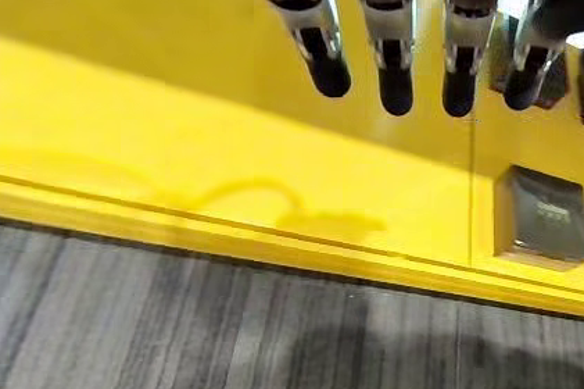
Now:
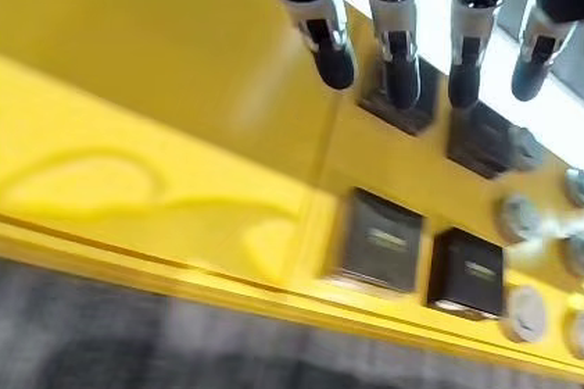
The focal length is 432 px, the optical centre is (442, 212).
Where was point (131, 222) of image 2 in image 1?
[349, 224]
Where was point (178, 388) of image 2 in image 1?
[387, 367]
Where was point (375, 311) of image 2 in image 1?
[553, 281]
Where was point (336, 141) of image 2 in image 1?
[486, 130]
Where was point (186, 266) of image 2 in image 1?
[394, 254]
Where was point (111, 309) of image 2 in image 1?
[327, 305]
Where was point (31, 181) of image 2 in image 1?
[278, 201]
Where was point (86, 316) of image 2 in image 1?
[311, 312]
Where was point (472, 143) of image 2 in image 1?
out of view
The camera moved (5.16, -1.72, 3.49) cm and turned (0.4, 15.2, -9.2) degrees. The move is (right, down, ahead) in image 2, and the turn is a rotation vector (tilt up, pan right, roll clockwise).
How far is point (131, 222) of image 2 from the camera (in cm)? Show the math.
Same point in image 1: (349, 224)
Lens distortion: small
Corrected for the turn = (349, 224) rotated by (-0.4, -15.2, 9.2) degrees = (218, 202)
Shift in x = 218 - 131 = 87 px
Pixels from centre = 218 - 442 = -224 px
Depth = (focal length * move right - pixels from centre * move ahead) / shift = (432 * 5.16 - (-224) * 3.49) / 87 = (2229.12 - (-781.76)) / 87 = 3010.88 / 87 = 34.6 cm
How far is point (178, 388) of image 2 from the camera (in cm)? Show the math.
Same point in image 1: (387, 367)
Lens distortion: small
Corrected for the turn = (387, 367) rotated by (-0.4, -15.2, 9.2) degrees = (236, 362)
Shift in x = 236 - 178 = 58 px
Pixels from centre = 236 - 442 = -206 px
Depth = (focal length * move right - pixels from centre * move ahead) / shift = (432 * 5.16 - (-206) * 3.49) / 58 = (2229.12 - (-718.94)) / 58 = 2948.06 / 58 = 50.8 cm
